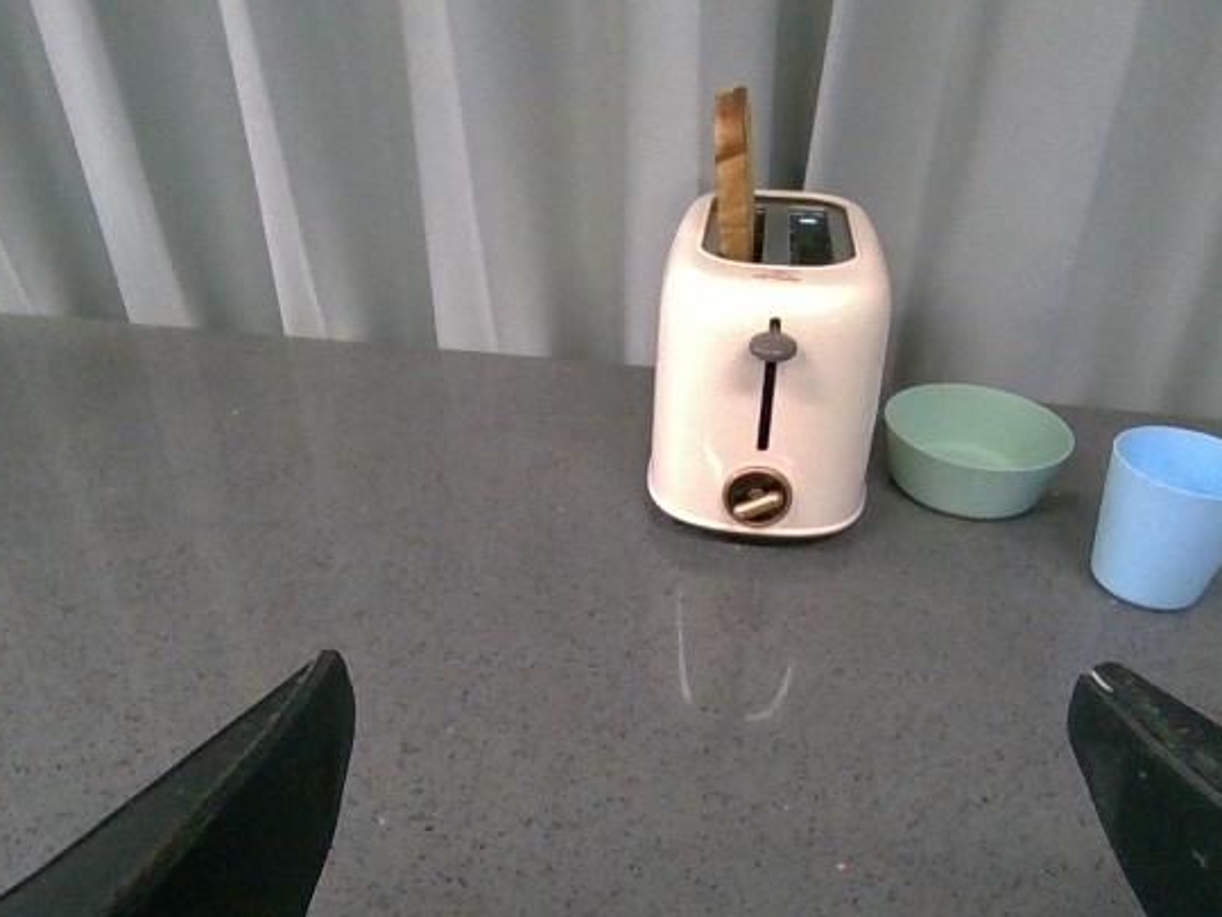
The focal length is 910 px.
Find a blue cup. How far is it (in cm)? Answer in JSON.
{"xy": [1175, 512], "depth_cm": 46.5}
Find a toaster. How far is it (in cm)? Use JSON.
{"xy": [770, 365], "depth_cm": 47.0}
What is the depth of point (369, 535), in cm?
55.7
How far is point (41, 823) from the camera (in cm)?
37.4
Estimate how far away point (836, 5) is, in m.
0.57
